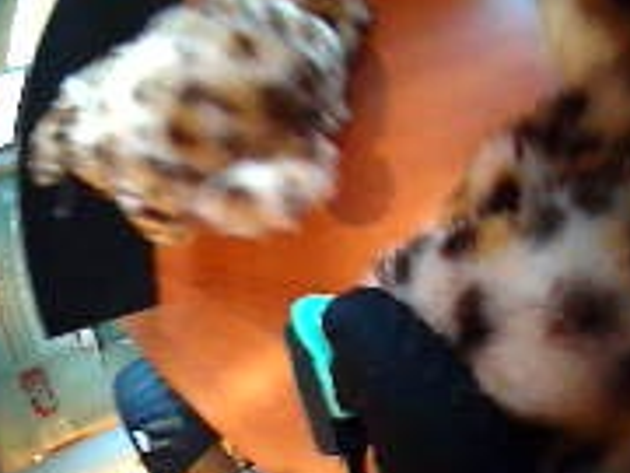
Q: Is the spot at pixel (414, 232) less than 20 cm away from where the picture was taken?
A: yes
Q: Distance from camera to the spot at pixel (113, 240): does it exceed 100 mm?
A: yes
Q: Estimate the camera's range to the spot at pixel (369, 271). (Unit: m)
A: 0.112 m
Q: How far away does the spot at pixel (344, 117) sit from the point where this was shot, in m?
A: 0.113 m
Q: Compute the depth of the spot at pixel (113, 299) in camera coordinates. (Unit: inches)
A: 9.7 in
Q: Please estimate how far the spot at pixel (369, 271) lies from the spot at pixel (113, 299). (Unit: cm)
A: 28.1 cm
